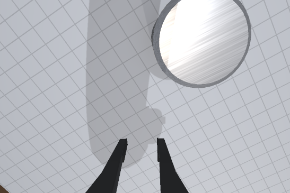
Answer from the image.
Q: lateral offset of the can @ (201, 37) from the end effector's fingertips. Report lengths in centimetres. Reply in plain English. Seen from the wrist camera, the can @ (201, 37) is offset from the fingertips by 3.9 centimetres right.
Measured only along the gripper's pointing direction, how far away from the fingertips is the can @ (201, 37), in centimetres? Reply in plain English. Along the tool axis, the can @ (201, 37) sits beyond the tool tip by 1.1 centimetres.
